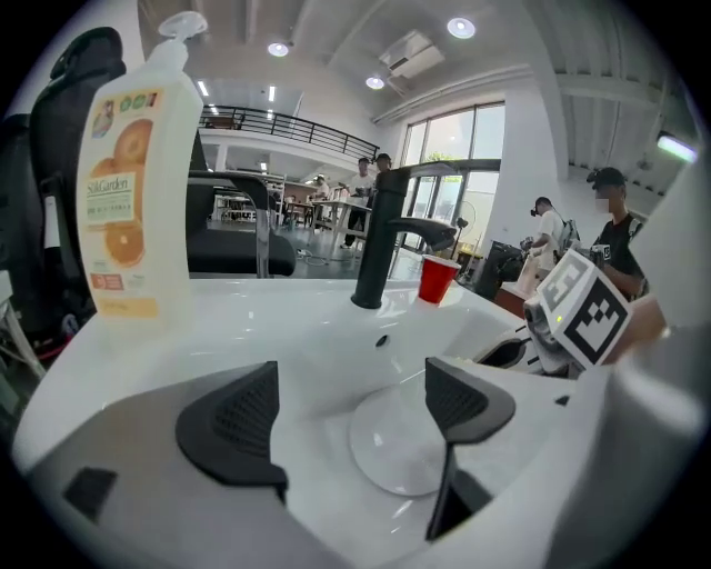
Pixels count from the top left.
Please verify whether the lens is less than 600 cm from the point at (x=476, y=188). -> yes
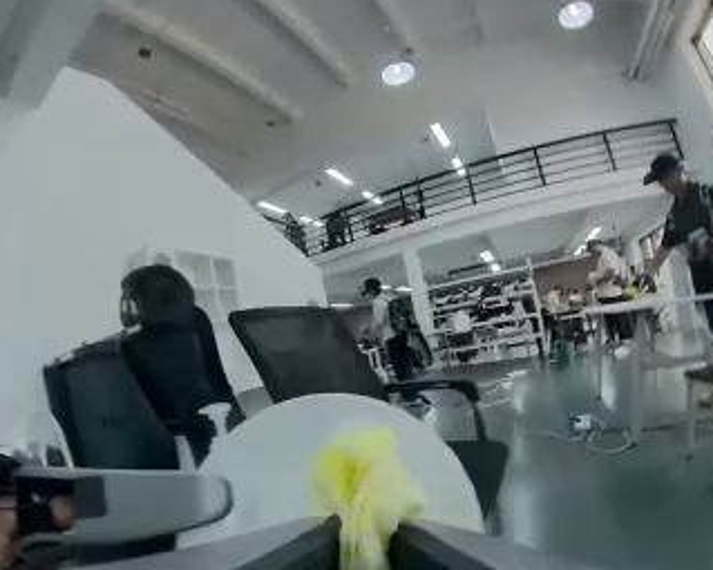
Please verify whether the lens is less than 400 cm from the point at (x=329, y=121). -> no
